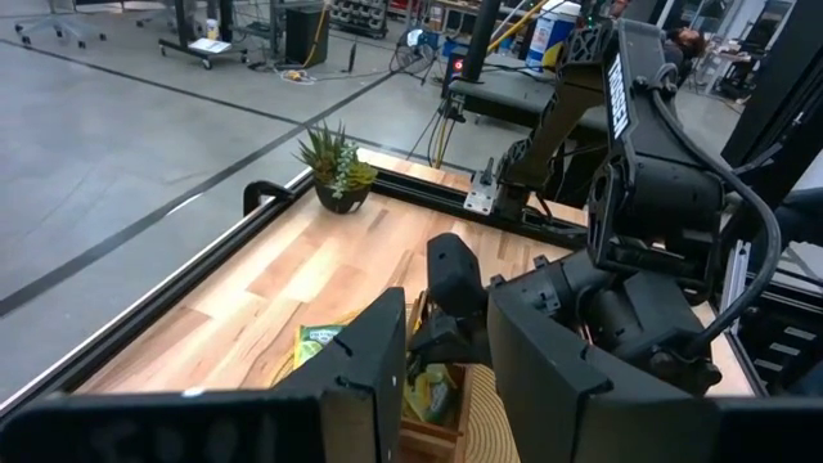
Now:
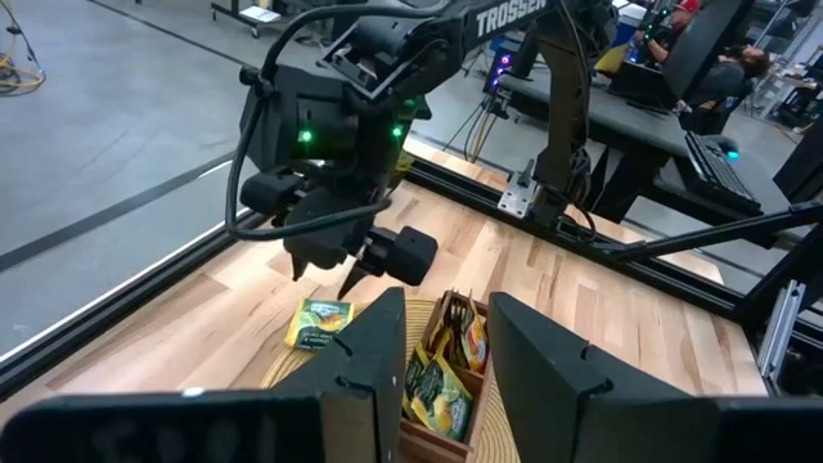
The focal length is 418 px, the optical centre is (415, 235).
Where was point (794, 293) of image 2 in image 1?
[741, 252]
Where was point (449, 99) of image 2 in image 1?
[408, 109]
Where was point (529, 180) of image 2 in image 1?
[491, 178]
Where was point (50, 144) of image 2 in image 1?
[4, 201]
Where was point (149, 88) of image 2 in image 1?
[103, 131]
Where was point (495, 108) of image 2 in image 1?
[452, 113]
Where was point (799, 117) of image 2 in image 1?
[739, 89]
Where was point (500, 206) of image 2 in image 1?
[466, 206]
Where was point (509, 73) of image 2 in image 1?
[460, 78]
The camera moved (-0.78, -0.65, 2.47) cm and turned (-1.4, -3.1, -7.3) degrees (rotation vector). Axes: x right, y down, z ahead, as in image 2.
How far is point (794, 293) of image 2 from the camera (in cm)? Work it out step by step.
Match in image 1: (741, 252)
Lens distortion: small
Corrected for the turn = (741, 252) rotated by (1.4, 3.1, 7.3) degrees = (774, 287)
Shift in x = 774 - 794 = -20 px
Pixels from centre = 774 - 415 = 359 px
Depth = (focal length * move right - pixels from centre * move ahead) / shift = (418 * (-0.78) - 359 * 2.47) / (-20) = (-326.04 - 886.73) / (-20) = -1212.77 / (-20) = 60.6 cm
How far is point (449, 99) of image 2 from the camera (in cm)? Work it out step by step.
Match in image 1: (408, 109)
Lens distortion: small
Corrected for the turn = (408, 109) rotated by (1.4, 3.1, 7.3) degrees = (447, 99)
Shift in x = 447 - 449 = -2 px, too small to triangulate
Depth by eye ~ 389.3 cm
